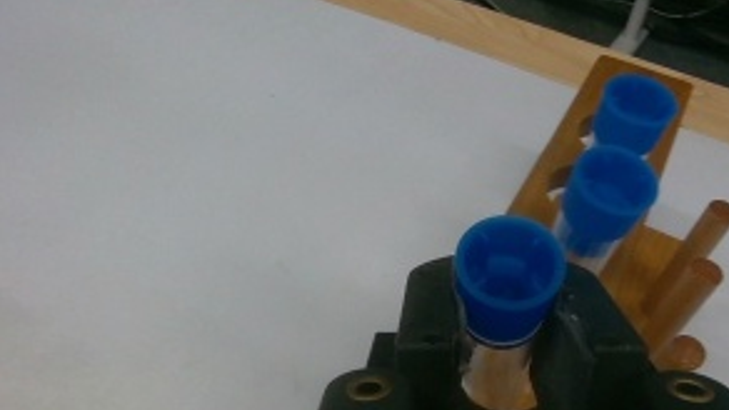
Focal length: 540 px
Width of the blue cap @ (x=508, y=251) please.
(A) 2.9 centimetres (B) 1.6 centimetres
B
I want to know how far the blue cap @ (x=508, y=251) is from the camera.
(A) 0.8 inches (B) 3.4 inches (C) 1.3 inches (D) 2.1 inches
B
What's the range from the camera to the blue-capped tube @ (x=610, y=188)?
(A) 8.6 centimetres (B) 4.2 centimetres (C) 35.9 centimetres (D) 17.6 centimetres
A
